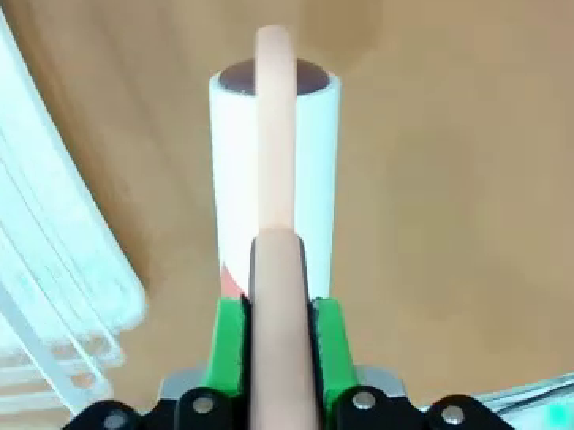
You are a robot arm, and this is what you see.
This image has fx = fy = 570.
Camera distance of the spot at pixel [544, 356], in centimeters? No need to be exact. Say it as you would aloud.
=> forty-four centimetres
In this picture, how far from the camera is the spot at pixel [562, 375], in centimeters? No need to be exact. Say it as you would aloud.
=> forty-five centimetres
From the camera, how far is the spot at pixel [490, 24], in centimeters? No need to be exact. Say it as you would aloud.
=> thirty-two centimetres
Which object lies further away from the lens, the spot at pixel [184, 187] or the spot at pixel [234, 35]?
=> the spot at pixel [184, 187]
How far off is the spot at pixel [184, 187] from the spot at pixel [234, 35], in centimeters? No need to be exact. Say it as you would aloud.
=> twelve centimetres
